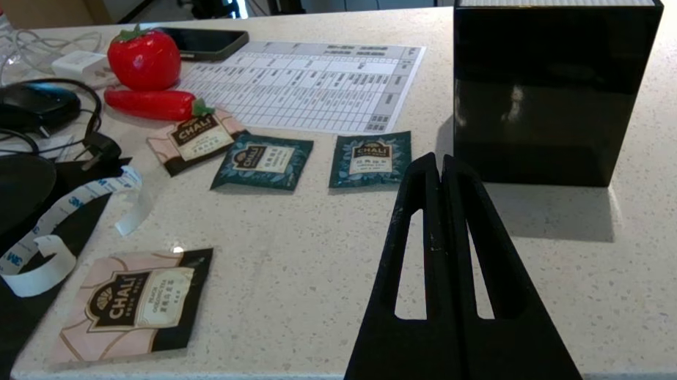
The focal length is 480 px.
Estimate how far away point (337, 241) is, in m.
0.37
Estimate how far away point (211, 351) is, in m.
0.31
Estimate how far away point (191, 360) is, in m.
0.30
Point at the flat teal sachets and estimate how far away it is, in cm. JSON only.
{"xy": [370, 159], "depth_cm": 44.1}
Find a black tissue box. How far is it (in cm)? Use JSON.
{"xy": [555, 66], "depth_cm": 33.6}
